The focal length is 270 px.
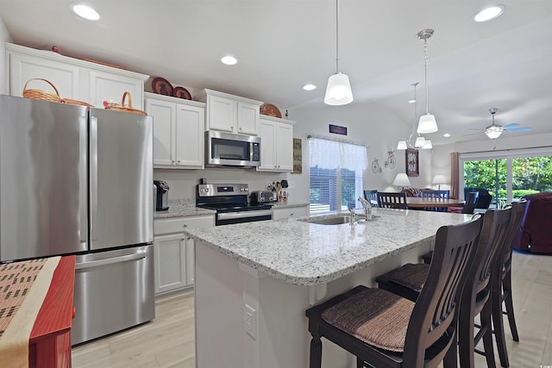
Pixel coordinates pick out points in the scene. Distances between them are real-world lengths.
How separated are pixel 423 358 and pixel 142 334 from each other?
80.7 inches

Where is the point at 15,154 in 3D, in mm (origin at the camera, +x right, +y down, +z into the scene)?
(-1664, -188, 1717)

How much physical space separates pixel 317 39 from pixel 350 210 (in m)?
1.56

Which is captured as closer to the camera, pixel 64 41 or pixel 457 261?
pixel 457 261

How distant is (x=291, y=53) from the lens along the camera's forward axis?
2.61 meters

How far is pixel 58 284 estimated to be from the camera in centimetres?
83

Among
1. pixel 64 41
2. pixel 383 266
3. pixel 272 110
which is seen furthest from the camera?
pixel 272 110

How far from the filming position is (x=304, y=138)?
4711 mm

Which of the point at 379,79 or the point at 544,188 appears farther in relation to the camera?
the point at 544,188

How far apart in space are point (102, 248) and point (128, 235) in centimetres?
19

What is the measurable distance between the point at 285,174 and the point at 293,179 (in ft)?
0.71

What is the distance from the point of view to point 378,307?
1093 millimetres

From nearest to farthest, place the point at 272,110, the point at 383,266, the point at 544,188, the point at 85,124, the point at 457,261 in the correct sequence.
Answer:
the point at 457,261, the point at 383,266, the point at 85,124, the point at 272,110, the point at 544,188

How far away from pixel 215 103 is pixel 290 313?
9.01 feet

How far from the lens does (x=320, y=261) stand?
924 mm

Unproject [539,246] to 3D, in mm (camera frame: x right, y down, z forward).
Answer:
(4013, 959, 4086)

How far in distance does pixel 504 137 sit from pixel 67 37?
9.12 m

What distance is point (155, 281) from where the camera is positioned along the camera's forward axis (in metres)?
2.60

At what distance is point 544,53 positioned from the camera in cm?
387

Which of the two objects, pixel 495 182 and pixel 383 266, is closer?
pixel 383 266

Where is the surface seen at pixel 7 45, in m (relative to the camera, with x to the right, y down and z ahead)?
(-2.08, -1.08, 2.08)

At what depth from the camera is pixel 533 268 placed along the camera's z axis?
348cm

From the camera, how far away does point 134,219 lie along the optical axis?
214 cm
